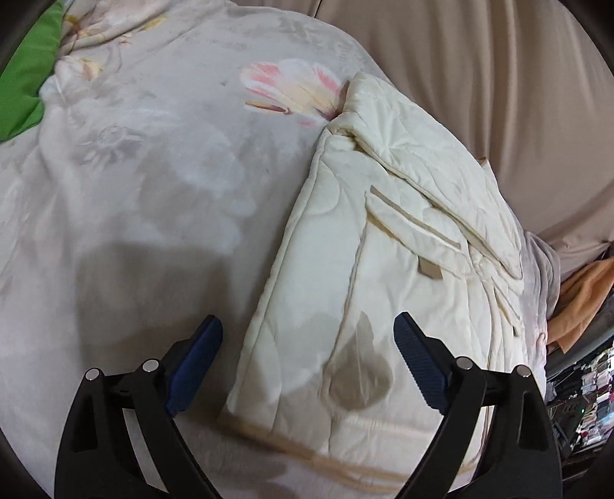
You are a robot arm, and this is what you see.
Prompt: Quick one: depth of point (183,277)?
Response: 0.111 meters.

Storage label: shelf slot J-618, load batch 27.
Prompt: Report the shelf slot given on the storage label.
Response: The shelf slot is J-618.

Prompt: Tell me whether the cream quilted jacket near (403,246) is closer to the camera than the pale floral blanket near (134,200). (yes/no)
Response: No.

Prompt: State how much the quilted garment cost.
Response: Can't tell its price from the photo.

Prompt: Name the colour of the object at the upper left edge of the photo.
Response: The object at the upper left edge is green.

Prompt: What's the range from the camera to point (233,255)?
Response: 0.132 meters.

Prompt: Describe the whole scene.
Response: A cream quilted garment lies folded on a pale grey sheet with a floral print. Two dark gripper fingers reach in from the bottom, and there is plain brownish fabric behind. Something green shows at the upper left, and an orange-brown cloth is at the right edge.

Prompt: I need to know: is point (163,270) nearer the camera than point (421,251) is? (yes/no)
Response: Yes.

